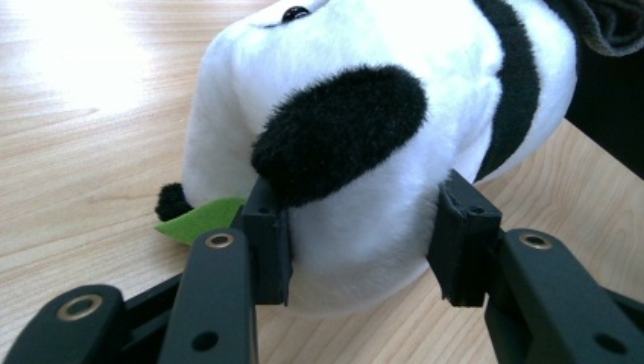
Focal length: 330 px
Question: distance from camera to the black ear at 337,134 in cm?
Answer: 9.2

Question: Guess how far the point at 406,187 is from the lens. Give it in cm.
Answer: 8.5

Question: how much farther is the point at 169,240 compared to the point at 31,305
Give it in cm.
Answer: 3.3

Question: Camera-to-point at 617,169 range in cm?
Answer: 39.7

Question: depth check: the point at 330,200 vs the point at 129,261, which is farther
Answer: point at 129,261

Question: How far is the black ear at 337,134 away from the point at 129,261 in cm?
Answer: 11.6

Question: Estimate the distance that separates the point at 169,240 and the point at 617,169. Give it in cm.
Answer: 49.5

